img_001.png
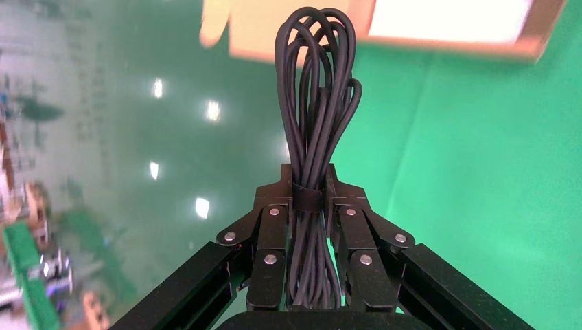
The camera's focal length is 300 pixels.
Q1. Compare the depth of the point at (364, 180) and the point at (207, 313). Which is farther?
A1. The point at (364, 180).

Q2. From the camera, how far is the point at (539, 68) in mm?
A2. 261mm.

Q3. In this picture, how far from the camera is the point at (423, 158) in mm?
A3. 336mm.

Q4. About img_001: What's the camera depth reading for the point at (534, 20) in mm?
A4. 255mm.

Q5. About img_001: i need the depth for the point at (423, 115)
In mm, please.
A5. 328mm.

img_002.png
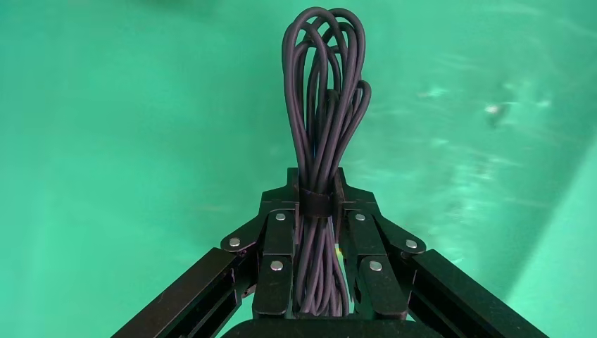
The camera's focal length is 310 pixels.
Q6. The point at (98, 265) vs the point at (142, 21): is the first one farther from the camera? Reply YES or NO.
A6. YES.

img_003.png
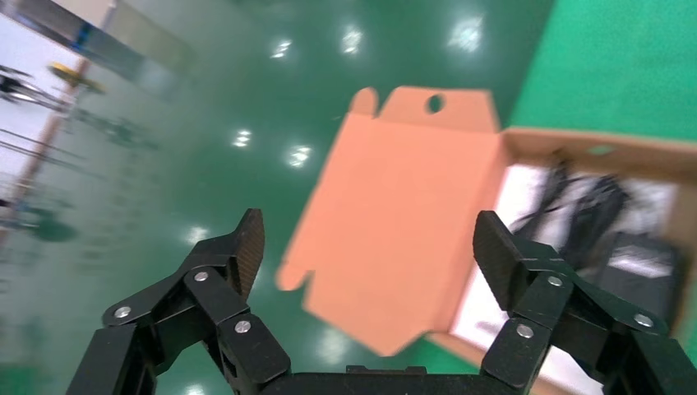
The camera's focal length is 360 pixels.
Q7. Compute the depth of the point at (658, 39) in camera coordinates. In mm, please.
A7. 360mm.

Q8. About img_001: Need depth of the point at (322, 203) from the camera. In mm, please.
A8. 150mm.

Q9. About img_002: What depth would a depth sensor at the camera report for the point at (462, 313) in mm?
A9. 84mm.

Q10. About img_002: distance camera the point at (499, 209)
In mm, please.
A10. 181mm.

